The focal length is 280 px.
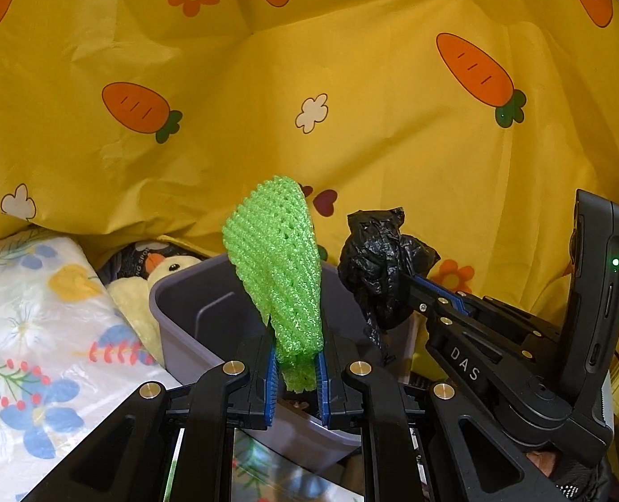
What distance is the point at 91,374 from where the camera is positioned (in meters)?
0.18

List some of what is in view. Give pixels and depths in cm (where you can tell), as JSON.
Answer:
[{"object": "floral tablecloth", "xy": [54, 323]}, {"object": "yellow plush duck", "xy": [139, 296], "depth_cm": 35.7}, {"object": "grey plastic bin", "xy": [193, 318], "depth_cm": 28.5}, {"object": "green foam fruit net", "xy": [281, 269]}]

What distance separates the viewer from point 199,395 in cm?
6.2

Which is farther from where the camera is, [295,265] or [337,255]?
[337,255]

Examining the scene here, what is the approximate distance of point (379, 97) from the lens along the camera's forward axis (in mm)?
349

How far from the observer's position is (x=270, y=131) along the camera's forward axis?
435 millimetres

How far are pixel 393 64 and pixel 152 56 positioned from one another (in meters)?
0.38

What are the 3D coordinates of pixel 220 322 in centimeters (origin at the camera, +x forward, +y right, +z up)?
(33.3, -11.5, -9.3)

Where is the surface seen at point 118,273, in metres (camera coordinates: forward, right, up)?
(0.467, -0.398, -0.047)

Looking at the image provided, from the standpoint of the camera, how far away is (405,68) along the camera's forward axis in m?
0.32

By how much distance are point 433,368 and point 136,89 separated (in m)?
0.67

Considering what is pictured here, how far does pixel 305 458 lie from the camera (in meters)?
0.18

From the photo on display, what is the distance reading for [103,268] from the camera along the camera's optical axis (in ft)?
1.51

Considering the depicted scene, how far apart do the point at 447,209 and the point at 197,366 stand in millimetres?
381

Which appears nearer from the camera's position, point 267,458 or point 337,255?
point 267,458

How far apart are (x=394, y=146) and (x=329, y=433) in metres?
0.37

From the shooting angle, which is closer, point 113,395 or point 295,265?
point 295,265

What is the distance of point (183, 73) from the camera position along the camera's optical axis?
359 millimetres
